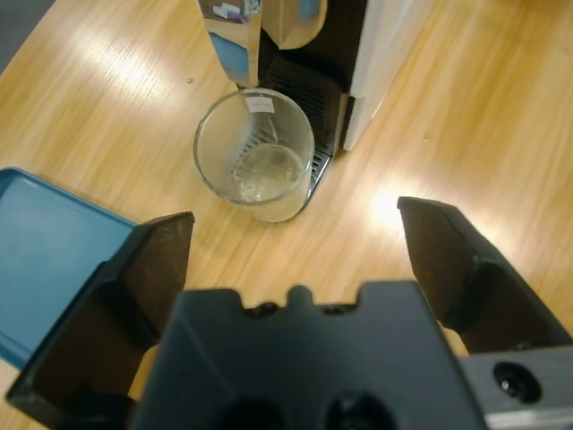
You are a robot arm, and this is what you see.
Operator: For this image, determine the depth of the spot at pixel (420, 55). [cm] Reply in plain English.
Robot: Measured from the camera, the spot at pixel (420, 55) is 27.6 cm away.
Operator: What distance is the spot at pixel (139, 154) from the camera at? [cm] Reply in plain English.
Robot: The spot at pixel (139, 154) lies at roughly 27.8 cm from the camera.
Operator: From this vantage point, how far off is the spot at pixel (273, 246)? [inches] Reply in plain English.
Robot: Seen from the camera, the spot at pixel (273, 246) lies at a depth of 10.1 in.
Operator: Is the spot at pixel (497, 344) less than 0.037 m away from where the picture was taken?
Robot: no
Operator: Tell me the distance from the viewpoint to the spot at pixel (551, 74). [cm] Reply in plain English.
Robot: Relative to the camera, the spot at pixel (551, 74) sits at a depth of 26.5 cm.
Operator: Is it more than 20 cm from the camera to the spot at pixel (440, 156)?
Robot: yes
